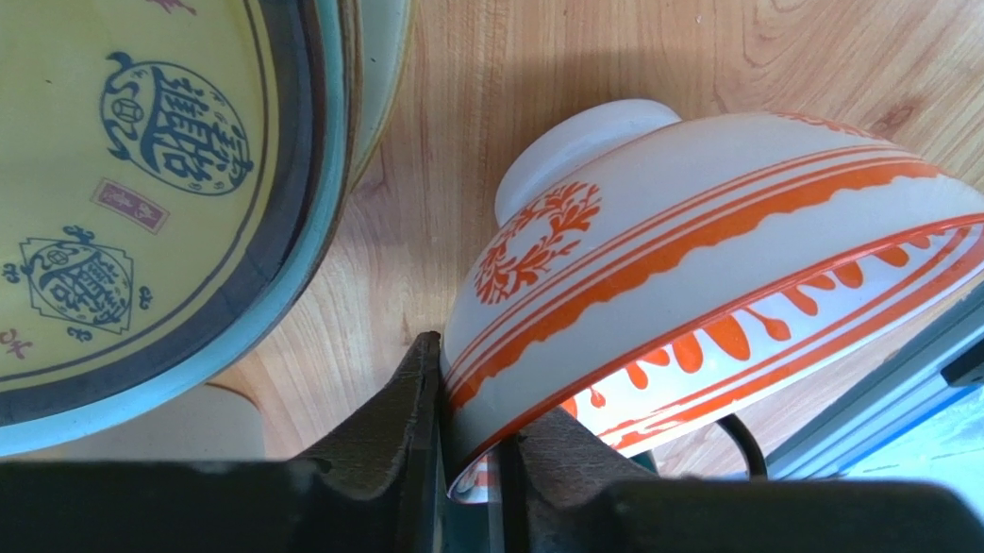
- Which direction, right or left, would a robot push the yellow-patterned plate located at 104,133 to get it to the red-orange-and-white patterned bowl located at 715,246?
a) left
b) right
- b
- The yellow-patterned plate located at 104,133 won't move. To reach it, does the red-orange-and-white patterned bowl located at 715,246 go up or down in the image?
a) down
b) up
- b
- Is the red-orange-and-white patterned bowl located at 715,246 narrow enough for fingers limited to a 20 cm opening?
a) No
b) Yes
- b
